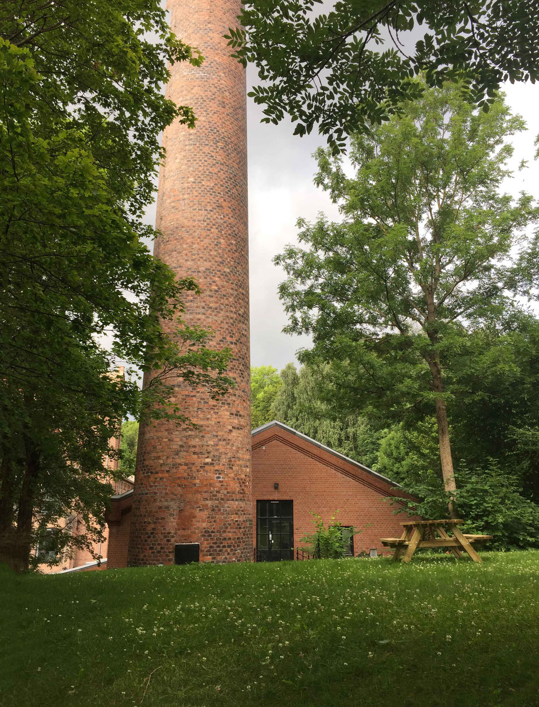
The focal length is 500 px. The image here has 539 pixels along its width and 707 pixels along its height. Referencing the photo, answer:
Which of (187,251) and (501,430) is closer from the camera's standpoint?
(187,251)

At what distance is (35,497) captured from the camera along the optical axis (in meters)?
12.4

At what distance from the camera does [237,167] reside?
1546cm

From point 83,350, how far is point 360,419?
22342 millimetres

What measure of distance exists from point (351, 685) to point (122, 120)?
878 centimetres

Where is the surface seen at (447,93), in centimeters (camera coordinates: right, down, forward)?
(680, -992, 1894)

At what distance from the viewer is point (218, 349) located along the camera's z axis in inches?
524

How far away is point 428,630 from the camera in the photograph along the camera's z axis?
505 centimetres

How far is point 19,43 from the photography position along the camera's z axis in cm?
652

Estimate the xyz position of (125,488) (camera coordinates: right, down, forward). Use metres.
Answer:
(-9.87, 9.26, 34.09)

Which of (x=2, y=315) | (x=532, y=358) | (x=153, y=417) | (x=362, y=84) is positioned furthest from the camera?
(x=532, y=358)

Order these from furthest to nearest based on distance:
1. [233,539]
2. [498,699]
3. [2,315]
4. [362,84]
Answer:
[233,539], [2,315], [362,84], [498,699]

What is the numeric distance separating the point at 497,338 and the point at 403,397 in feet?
11.5

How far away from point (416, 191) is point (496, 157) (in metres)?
2.88

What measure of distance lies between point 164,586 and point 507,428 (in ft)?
42.1

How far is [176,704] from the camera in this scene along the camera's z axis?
4.29 m

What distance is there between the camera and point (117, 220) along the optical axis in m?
6.18

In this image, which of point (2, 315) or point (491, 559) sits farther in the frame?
point (491, 559)

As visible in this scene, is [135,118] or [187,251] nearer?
[135,118]

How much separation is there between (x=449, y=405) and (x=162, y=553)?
10.7 m

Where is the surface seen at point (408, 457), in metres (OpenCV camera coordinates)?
(7.37, 5.53, 26.30)

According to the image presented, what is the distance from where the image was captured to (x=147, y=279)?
8086 mm

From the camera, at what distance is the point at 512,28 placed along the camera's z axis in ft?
14.6
